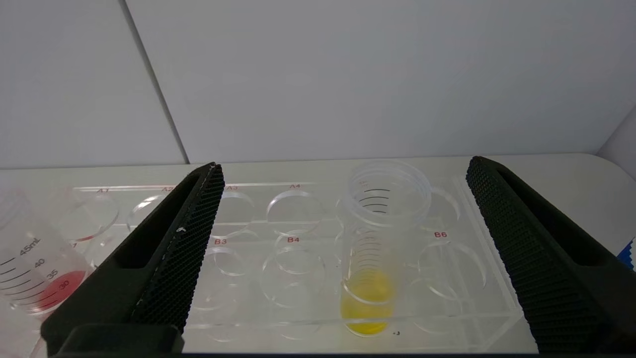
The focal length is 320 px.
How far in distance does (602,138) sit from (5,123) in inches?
20.81

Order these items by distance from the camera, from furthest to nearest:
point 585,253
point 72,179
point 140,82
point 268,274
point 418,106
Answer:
1. point 72,179
2. point 418,106
3. point 140,82
4. point 268,274
5. point 585,253

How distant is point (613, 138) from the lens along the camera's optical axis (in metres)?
0.303

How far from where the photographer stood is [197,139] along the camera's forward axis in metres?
0.284

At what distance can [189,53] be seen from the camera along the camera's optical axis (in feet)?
0.748

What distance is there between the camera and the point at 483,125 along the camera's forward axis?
287mm

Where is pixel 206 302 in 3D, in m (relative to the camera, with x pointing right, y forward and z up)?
(-0.071, 0.200, -0.074)

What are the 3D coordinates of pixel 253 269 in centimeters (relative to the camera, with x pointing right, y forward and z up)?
(-4.5, 21.7, -5.8)

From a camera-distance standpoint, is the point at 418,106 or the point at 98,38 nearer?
the point at 98,38

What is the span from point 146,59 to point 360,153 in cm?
18.8

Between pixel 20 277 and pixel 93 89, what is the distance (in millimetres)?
170

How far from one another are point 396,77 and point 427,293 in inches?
6.22

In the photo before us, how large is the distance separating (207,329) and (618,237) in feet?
0.993

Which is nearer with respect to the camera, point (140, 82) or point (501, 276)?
point (501, 276)

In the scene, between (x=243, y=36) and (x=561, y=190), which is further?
(x=561, y=190)

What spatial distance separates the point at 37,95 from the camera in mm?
246

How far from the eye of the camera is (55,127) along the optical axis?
0.880 feet

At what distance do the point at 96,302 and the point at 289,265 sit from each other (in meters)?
0.158

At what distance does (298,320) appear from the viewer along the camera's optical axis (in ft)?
0.629

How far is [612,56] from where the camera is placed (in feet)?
0.812

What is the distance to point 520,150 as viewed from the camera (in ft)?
1.021

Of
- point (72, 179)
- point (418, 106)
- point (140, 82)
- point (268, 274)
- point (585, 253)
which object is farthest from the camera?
point (72, 179)

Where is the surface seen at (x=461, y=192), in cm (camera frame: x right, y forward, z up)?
(12.1, 27.7, -0.8)
